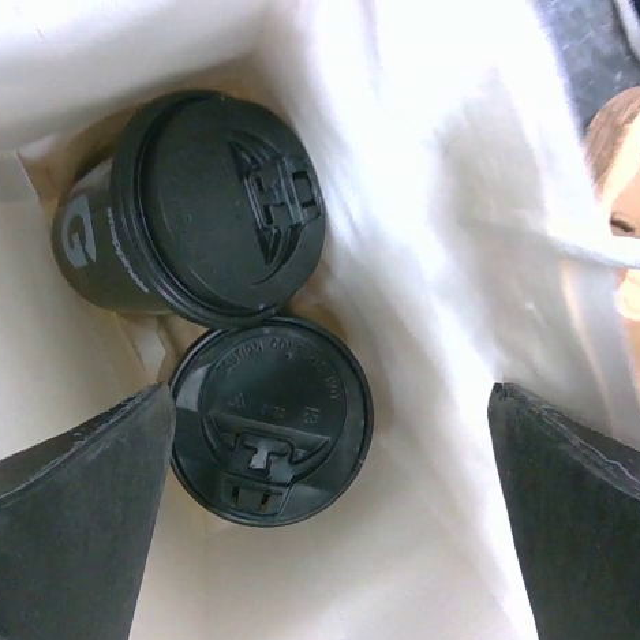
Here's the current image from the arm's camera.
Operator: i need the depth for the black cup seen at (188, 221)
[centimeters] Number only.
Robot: 20.4
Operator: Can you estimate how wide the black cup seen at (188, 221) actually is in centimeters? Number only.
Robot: 10.0
